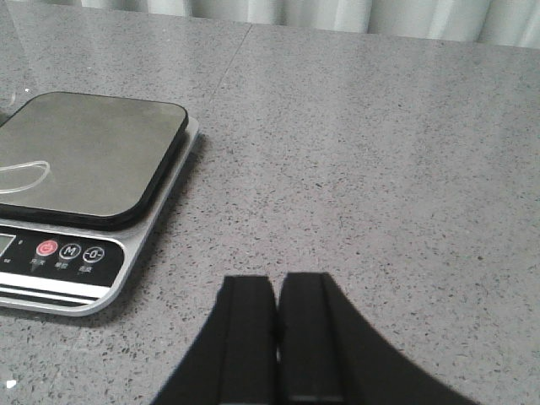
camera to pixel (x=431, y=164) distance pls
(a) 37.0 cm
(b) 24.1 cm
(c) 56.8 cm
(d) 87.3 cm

a

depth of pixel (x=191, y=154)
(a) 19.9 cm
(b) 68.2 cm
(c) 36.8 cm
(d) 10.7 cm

c

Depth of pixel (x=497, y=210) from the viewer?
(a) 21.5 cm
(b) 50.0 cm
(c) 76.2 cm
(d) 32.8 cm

d

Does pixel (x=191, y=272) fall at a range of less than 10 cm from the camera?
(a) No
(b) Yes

a

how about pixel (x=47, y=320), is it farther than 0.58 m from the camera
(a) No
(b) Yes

a

